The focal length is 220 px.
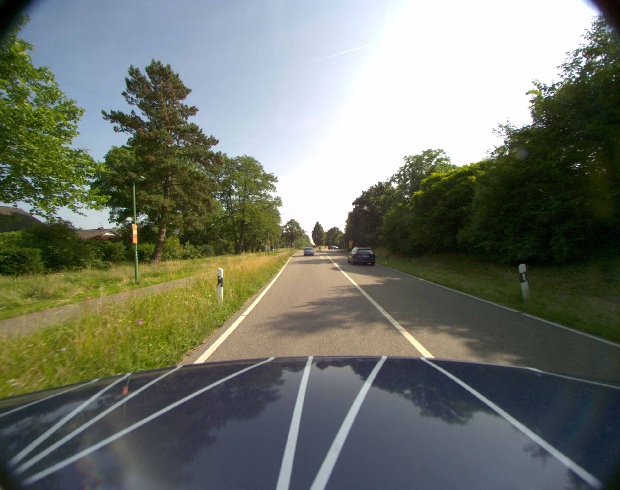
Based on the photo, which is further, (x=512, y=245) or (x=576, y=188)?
(x=512, y=245)

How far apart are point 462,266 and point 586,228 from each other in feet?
18.5

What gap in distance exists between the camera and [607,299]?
6.25m

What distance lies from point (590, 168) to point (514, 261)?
14.3ft

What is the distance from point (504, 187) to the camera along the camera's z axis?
9612mm

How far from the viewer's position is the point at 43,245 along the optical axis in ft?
49.8

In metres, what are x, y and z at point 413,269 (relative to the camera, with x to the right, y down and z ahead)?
(7.11, 1.55, 15.14)

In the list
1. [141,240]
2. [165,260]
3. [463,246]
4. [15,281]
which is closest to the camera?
[15,281]

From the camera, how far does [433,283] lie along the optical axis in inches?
374

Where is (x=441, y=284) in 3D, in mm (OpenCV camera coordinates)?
(5470, 1533, 9104)

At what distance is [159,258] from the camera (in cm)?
1951

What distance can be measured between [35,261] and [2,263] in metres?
3.77

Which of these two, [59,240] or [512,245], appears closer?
[512,245]

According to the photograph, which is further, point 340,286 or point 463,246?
point 463,246

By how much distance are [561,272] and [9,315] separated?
1836 cm

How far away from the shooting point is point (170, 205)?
51.0ft

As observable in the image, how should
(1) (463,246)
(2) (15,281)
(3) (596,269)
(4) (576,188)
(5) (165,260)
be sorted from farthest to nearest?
(5) (165,260), (1) (463,246), (2) (15,281), (4) (576,188), (3) (596,269)

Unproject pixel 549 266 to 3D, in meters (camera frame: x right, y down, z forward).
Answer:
(9.78, 0.79, 8.95)

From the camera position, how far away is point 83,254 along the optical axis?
1416 cm

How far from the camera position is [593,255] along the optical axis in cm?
805

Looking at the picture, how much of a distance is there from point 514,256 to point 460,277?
90.8 inches

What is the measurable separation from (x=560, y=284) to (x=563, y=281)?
0.25m

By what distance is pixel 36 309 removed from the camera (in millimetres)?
6703
